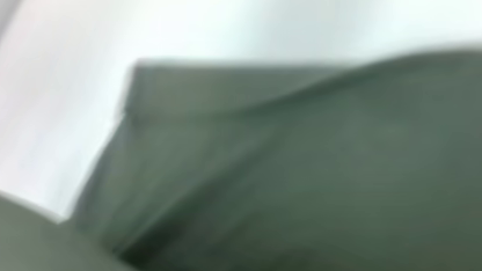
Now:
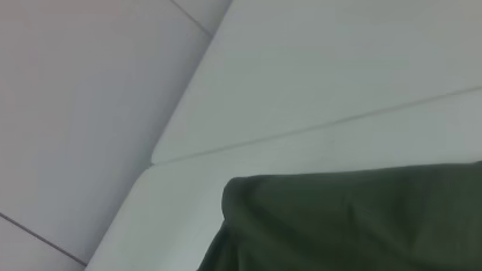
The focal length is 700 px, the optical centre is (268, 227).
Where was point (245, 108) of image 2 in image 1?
out of view
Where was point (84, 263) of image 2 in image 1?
out of view
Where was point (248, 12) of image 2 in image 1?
out of view
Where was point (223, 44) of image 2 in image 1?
out of view
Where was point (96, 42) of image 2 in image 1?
out of view
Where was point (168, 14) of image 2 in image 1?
out of view
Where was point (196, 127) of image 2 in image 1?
out of view
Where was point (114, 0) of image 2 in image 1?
out of view
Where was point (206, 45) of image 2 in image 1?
out of view
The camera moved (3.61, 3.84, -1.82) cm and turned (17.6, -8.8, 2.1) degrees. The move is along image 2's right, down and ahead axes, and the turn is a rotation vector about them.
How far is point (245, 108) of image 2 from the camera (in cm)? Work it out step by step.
In image 1: out of view, so can't triangulate
Estimated depth: about 81.4 cm
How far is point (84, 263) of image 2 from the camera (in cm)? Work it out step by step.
In image 1: out of view, so can't triangulate
Estimated depth: about 94.6 cm
